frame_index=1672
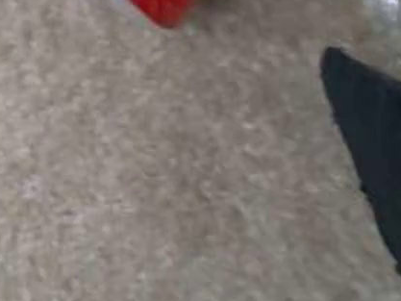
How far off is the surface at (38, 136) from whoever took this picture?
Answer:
17.9 centimeters
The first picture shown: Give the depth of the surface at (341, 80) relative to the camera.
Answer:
12.5 centimeters
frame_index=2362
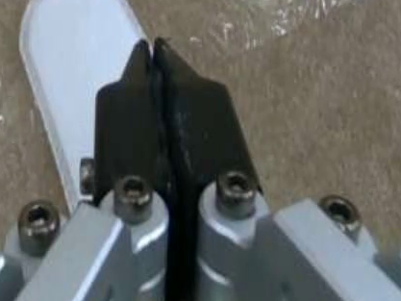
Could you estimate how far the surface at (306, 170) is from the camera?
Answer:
33.2 centimeters
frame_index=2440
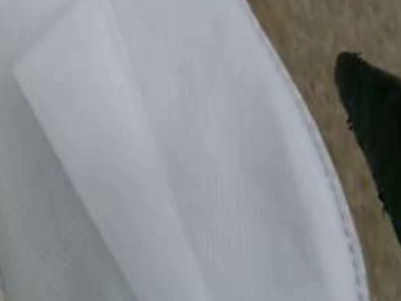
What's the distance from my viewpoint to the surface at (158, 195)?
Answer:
15.1 centimeters
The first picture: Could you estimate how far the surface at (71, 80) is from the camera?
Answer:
17.1 centimeters
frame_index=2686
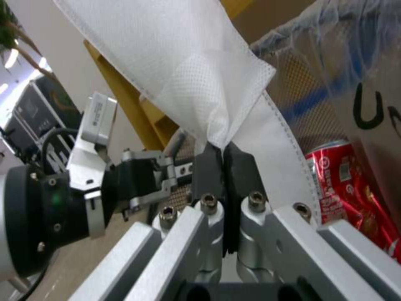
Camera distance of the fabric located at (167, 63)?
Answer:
13.5 centimeters
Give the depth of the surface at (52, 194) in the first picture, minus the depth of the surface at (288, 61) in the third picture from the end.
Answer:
-17.5 centimeters
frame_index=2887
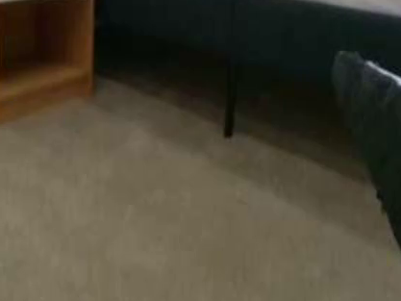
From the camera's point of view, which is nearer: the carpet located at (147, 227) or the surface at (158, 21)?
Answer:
the carpet located at (147, 227)
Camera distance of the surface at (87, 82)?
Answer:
156.2 centimeters
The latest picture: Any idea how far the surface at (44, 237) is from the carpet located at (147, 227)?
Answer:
21.0 centimeters
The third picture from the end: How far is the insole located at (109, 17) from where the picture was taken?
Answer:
15.4 centimeters
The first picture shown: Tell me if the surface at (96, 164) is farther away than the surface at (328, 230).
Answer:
yep
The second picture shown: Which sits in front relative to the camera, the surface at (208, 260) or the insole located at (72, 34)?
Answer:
the surface at (208, 260)
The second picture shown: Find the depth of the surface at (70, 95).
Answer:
30.8 centimeters
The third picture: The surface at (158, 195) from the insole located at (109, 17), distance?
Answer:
4.7 centimeters
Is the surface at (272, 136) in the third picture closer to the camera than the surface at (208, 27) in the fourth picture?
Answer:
nope
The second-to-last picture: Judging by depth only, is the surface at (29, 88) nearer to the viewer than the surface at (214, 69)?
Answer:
nope
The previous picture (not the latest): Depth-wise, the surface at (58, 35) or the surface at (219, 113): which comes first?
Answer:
the surface at (219, 113)
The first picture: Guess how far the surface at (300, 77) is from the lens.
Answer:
14.4 centimeters
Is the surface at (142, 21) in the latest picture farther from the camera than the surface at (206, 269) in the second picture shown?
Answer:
yep
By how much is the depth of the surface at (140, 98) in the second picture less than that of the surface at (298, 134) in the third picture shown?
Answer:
5.8 centimeters
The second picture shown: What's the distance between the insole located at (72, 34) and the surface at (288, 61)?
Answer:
15.6 centimeters
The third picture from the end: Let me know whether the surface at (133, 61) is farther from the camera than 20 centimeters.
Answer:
nope
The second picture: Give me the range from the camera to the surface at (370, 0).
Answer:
38.2 centimeters
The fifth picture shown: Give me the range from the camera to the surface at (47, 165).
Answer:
113.1 centimeters
